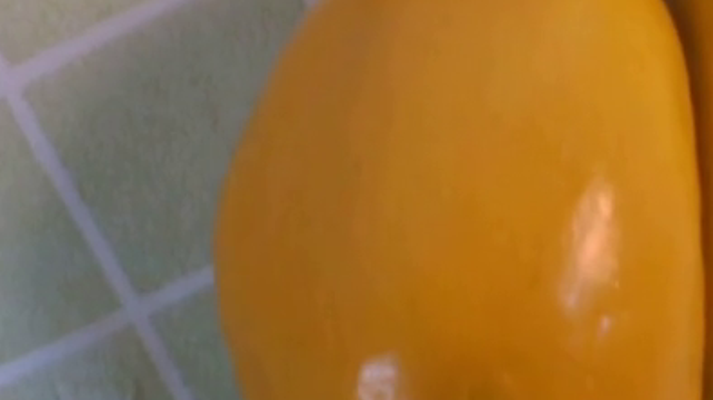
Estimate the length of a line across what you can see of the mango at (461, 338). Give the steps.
Real span ≈ 6.0 cm
Edges: (232, 349), (702, 328)
Apparent span = √((702 - 232)² + (349 - 328)²) = 470 px
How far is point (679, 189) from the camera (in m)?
0.133
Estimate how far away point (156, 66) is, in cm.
17.2
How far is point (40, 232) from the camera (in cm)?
17.9
